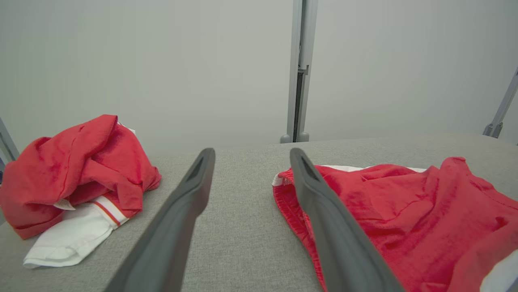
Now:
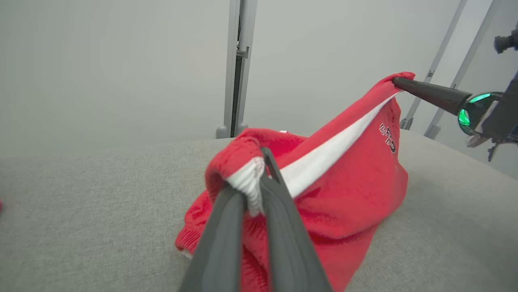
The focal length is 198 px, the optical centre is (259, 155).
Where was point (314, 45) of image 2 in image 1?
[372, 56]
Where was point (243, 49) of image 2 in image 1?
[304, 67]
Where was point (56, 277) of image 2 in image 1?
[199, 214]
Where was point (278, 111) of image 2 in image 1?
[337, 120]
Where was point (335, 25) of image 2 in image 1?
[393, 35]
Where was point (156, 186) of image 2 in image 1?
[247, 171]
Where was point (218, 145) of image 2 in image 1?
[285, 147]
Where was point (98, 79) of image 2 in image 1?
[195, 101]
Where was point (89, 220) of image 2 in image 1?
[210, 188]
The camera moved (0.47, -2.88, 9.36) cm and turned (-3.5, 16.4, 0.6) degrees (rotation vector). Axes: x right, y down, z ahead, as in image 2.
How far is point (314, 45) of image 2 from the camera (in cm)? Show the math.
In image 1: (372, 56)
Lens distortion: small
With the camera's turn undone = (372, 56) rotated by (3.5, -16.4, -0.6) degrees = (307, 51)
Shift in x = 307 - 314 = -7 px, too small to triangulate
Estimated depth: about 66.8 cm
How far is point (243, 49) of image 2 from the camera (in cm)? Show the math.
In image 1: (304, 67)
Lens distortion: small
With the camera's turn undone = (304, 67) rotated by (3.5, -16.4, -0.6) degrees = (246, 54)
Shift in y = 54 - 49 = 5 px, too small to triangulate
Estimated depth: about 60.3 cm
